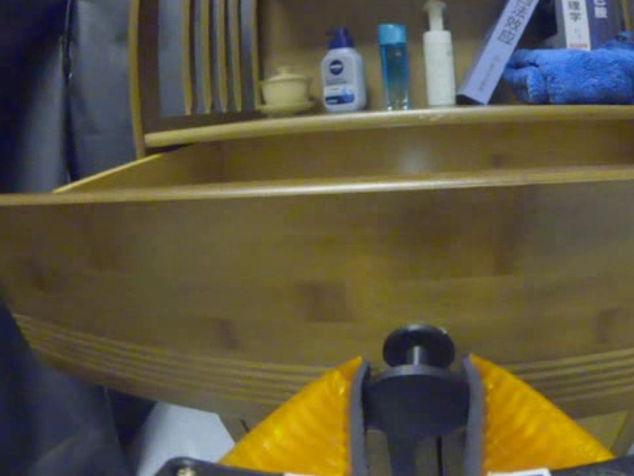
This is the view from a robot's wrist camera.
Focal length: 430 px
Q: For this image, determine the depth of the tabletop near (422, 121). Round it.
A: 33 cm
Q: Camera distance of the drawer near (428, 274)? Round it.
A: 14 cm
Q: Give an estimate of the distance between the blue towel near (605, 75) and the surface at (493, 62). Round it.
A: 20 cm
